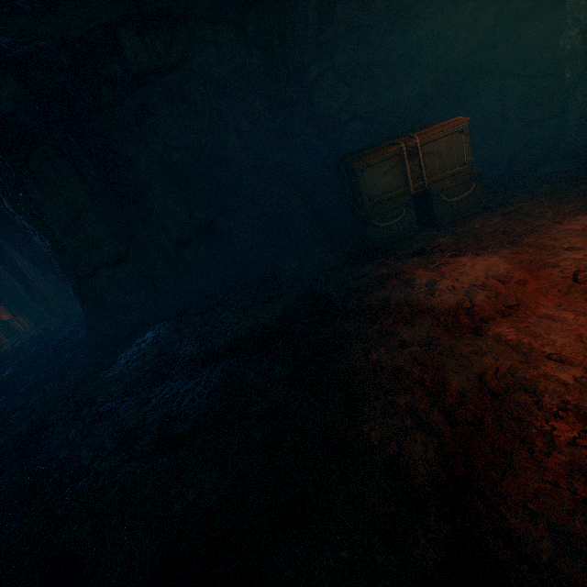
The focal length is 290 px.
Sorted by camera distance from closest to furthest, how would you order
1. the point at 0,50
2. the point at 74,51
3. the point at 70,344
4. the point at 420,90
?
the point at 0,50
the point at 74,51
the point at 420,90
the point at 70,344

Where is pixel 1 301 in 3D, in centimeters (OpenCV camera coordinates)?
(-1212, 32, 1218)

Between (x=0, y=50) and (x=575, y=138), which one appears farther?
(x=575, y=138)

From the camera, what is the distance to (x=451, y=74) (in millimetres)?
7316

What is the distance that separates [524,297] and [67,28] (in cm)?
747

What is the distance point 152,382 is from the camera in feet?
15.6

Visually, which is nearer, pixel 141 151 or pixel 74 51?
pixel 74 51

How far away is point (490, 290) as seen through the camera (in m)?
3.58

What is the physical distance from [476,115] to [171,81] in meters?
7.58

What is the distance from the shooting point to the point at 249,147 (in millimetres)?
8500

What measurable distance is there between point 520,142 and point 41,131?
10765 mm

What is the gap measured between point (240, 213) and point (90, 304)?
14.1ft

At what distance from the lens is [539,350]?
257 cm

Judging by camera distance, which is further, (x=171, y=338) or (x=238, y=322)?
(x=171, y=338)

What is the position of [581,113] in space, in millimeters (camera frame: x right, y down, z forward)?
(6268, -3929, 6398)

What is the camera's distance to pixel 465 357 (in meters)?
2.86

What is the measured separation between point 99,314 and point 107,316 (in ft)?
0.62

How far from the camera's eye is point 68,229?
5.76m

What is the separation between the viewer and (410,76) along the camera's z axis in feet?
24.6

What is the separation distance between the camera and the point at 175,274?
7.14 meters

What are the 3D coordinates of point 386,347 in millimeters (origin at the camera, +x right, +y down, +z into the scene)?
(1110, 640, 3500)

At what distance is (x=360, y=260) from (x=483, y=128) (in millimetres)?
5717

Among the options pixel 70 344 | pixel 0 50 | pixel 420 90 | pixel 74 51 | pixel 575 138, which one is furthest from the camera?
pixel 70 344
